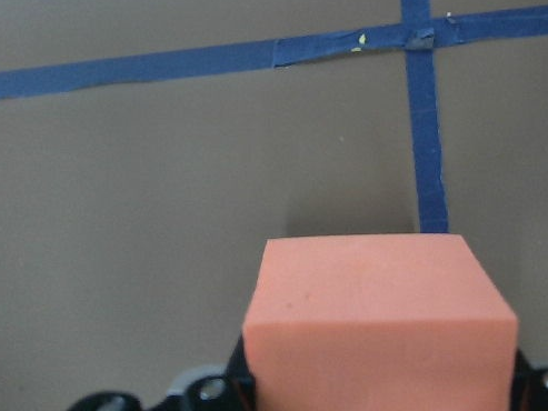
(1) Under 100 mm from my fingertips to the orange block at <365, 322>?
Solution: yes
